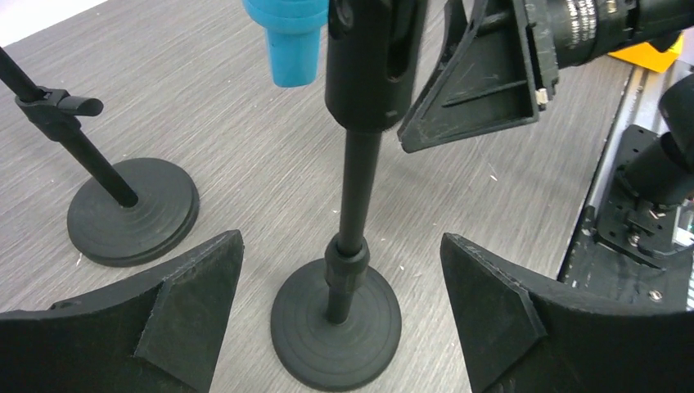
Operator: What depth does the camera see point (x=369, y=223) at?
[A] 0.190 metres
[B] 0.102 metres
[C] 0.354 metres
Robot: [C] 0.354 metres
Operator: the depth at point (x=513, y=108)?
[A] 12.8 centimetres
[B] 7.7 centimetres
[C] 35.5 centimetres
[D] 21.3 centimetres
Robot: [D] 21.3 centimetres
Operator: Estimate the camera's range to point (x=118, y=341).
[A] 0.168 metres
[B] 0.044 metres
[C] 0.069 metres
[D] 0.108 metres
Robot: [C] 0.069 metres
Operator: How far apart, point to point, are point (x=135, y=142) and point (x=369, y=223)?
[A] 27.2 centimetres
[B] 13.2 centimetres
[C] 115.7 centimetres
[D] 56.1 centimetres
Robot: [A] 27.2 centimetres
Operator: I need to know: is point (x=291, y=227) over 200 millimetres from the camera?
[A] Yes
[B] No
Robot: [A] Yes
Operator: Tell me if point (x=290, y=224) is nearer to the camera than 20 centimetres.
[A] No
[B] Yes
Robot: [A] No
